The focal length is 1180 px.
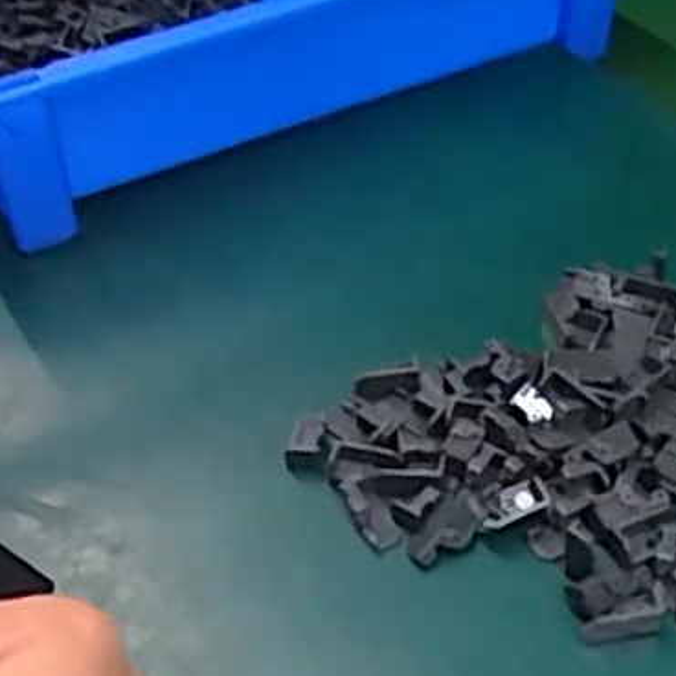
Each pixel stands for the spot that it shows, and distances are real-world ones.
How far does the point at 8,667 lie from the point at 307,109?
1.072 feet

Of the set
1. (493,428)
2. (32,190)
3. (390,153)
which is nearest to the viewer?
(493,428)

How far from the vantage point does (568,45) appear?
54.0cm

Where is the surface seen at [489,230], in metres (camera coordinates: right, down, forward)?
(0.059, -0.042, 0.456)

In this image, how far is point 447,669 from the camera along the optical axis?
0.32m

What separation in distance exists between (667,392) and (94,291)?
0.21 meters

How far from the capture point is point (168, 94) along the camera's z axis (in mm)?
448

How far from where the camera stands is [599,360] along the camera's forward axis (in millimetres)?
372

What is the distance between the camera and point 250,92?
0.46 meters

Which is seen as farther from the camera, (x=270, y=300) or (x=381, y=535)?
(x=270, y=300)

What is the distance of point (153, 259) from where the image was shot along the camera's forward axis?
45.1cm

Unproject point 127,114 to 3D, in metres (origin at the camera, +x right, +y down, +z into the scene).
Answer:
(-0.079, -0.084, 0.443)

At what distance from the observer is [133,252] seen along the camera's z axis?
0.45 m

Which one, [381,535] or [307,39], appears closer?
[381,535]

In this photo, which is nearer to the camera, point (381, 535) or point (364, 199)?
point (381, 535)

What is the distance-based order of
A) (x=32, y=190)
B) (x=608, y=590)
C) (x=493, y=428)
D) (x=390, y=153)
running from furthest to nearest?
(x=390, y=153) → (x=32, y=190) → (x=493, y=428) → (x=608, y=590)

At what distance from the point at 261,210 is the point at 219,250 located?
0.086 ft

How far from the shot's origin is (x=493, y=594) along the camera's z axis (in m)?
0.33

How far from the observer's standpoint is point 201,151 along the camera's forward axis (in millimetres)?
472

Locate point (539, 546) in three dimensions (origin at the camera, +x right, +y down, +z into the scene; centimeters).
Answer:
(5.8, 6.0, 33.6)

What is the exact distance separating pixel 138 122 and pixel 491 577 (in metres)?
0.22

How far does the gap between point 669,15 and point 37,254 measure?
12.98 inches

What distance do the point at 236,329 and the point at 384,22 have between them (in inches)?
5.43
